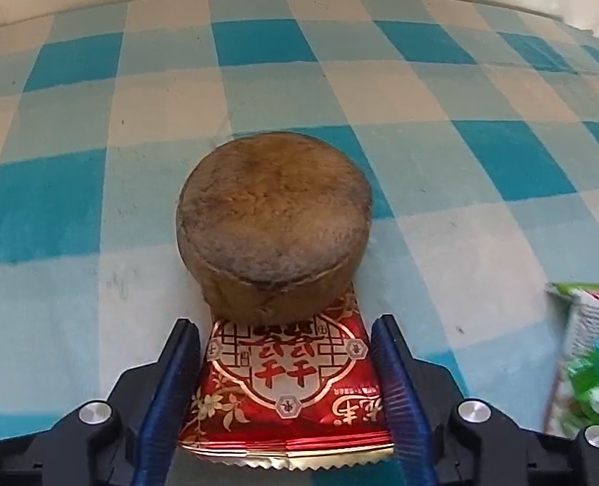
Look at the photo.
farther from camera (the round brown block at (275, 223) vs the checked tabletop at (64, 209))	checked tabletop
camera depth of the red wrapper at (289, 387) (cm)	10.2
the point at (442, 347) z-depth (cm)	14.0
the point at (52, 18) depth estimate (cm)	24.4
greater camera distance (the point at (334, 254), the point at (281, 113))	point at (281, 113)
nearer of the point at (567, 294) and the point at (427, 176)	point at (567, 294)
